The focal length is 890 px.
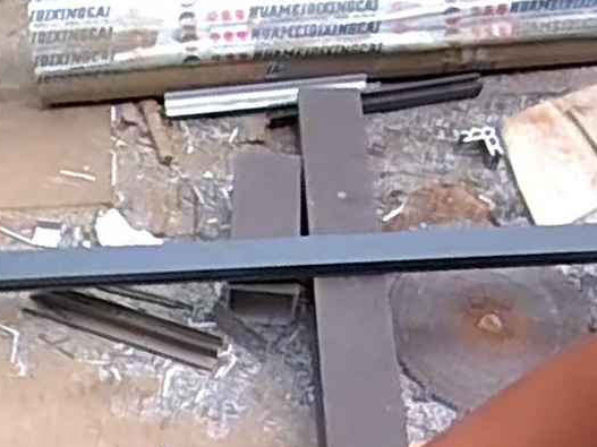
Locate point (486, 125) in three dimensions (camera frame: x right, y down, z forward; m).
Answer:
(0.262, -0.139, 1.271)

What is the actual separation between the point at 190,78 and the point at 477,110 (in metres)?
0.41

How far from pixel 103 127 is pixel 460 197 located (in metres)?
0.49

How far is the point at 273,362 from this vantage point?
1.02 m

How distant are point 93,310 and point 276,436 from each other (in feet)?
0.84

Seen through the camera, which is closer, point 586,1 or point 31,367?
point 31,367

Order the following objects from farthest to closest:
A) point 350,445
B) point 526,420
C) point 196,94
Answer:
point 196,94, point 350,445, point 526,420

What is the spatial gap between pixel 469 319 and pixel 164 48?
0.52m

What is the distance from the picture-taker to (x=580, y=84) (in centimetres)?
131.8

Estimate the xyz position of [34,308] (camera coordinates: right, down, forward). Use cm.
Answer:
(-30.8, 9.9, 102.2)

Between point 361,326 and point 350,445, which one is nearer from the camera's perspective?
point 350,445

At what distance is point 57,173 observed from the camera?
3.751ft

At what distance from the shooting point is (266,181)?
1.04 meters

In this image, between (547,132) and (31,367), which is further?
(547,132)

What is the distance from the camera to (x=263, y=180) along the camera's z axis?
1.04 m

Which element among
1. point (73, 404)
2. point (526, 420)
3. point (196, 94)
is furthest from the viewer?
point (196, 94)

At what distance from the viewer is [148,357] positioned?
1011 mm

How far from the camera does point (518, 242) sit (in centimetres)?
100.4

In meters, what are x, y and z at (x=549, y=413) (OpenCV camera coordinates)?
(0.150, 0.114, 0.545)

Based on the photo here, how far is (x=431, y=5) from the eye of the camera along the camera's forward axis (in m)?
1.23

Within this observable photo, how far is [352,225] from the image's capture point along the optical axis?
3.463 ft

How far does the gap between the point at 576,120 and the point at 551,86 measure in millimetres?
74

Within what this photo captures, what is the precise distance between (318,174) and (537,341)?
12.90 inches
